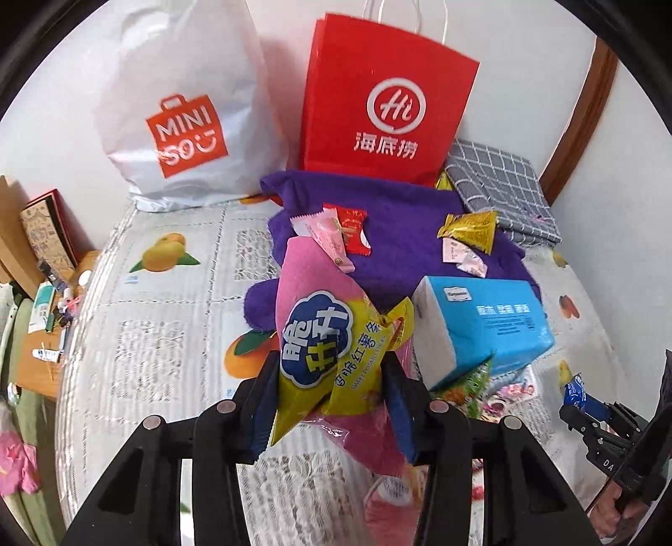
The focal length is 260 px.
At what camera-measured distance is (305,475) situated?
0.153m

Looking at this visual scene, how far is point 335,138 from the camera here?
0.307 m

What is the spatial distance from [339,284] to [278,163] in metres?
0.292

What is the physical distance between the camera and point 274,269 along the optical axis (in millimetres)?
264

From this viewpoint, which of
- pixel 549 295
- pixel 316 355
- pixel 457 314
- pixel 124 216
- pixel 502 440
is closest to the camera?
pixel 502 440

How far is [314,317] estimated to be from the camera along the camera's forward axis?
99mm

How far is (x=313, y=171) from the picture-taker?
342 millimetres

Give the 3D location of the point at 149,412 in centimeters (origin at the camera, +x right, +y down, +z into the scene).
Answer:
(-14.8, 9.8, 15.5)

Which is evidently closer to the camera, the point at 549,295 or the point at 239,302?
the point at 239,302

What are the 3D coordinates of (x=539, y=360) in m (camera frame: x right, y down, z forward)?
(0.268, 0.088, 0.244)

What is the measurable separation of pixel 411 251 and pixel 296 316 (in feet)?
0.806

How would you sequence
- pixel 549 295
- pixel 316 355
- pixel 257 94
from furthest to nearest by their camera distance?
pixel 549 295
pixel 257 94
pixel 316 355

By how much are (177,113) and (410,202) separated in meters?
0.352

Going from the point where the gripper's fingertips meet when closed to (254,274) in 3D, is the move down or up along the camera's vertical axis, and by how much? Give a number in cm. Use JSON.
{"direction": "up", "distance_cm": 5.3}

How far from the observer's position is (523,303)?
213 mm

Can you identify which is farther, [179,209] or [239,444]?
[179,209]

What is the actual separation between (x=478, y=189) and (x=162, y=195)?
0.486m

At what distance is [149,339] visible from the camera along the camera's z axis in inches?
7.53

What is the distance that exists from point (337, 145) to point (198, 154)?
18.4 centimetres

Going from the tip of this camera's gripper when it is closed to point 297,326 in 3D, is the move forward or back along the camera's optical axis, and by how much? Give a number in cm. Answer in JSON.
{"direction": "back", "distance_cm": 2.9}

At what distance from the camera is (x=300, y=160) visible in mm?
357

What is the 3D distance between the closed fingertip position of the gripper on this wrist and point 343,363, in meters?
0.041

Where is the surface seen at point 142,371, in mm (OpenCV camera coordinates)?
(-165, 69, 173)

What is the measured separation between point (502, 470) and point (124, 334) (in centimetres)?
28.4

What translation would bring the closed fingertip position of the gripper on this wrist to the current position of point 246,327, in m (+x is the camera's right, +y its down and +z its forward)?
(-0.075, -0.003, 0.088)

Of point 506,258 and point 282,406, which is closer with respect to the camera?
point 282,406

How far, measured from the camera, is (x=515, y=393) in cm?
19.5
